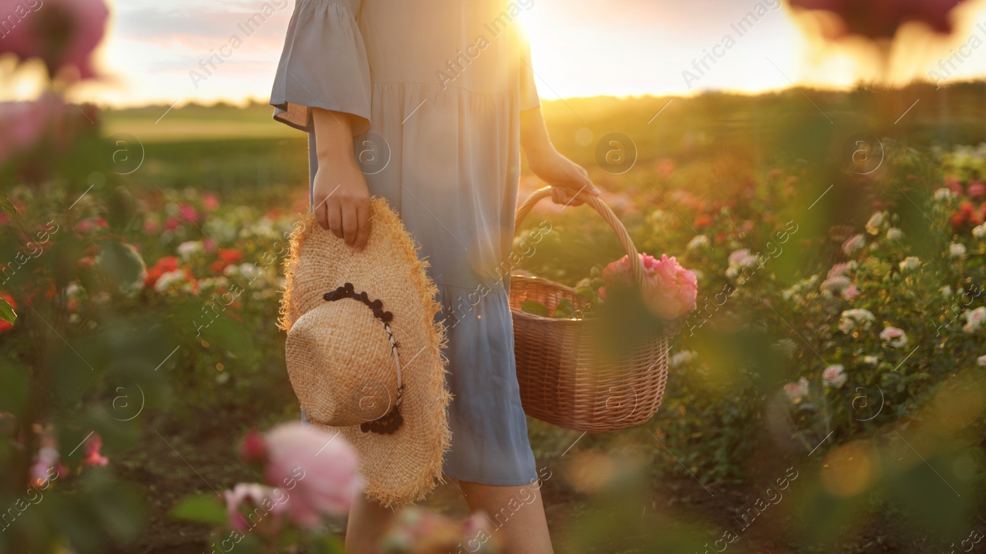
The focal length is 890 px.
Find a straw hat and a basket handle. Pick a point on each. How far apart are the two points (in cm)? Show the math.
Straw hat: pixel (370, 352), depth ≈ 117.6 cm
Basket handle: pixel (601, 212), depth ≈ 148.3 cm
Offset across the image ≈ 40.1 cm
Depth offset = 148.3 − 117.6 = 30.7 cm
Total distance = √(offset across the image² + depth offset²) = √(40.1² + 30.7²) = 50.5 cm
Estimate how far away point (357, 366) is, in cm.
116.3
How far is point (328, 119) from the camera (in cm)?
124.7
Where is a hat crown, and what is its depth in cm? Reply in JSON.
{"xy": [341, 365], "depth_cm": 115.3}
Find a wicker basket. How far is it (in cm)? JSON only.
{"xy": [575, 358], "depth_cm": 142.2}
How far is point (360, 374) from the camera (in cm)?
116.5
